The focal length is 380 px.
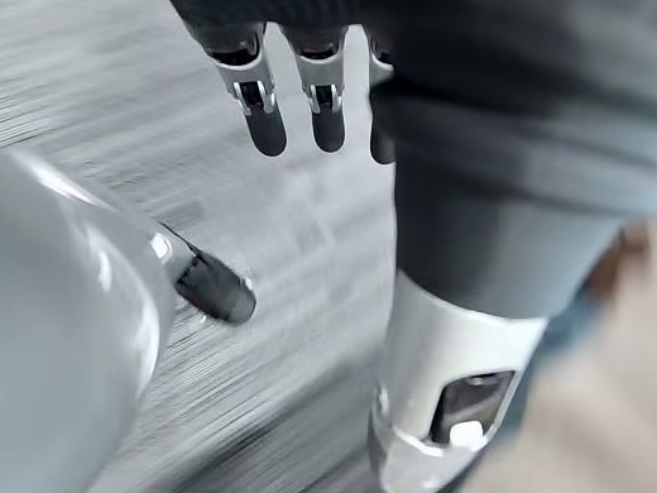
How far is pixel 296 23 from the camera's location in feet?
0.259

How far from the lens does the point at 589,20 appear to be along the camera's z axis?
42 millimetres

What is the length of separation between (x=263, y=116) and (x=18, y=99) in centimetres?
53.1

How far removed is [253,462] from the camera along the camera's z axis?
1.838 ft

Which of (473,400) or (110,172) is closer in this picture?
(473,400)

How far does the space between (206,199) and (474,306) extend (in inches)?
22.08

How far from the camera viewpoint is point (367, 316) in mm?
642

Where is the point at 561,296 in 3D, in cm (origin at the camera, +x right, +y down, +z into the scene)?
(4.0, 0.9, 6.4)

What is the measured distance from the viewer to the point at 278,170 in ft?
2.033

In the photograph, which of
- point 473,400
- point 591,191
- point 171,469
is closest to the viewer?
point 591,191

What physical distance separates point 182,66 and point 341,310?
0.451 meters

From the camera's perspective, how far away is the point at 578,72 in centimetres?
4.5

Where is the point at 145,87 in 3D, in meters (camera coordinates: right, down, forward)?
(-0.265, -0.232, 0.568)

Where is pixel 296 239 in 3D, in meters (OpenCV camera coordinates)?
(-0.051, -0.012, 0.618)

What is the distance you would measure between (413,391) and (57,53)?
0.670 m

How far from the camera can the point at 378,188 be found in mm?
678

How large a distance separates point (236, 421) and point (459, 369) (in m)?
0.561

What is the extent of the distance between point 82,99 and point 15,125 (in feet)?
0.284

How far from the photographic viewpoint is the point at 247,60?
0.452 ft

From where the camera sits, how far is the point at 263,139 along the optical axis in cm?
19.0

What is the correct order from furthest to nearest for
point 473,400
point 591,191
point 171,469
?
point 171,469 > point 473,400 > point 591,191

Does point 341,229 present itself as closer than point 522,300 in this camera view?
No

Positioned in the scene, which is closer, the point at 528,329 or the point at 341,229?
the point at 528,329
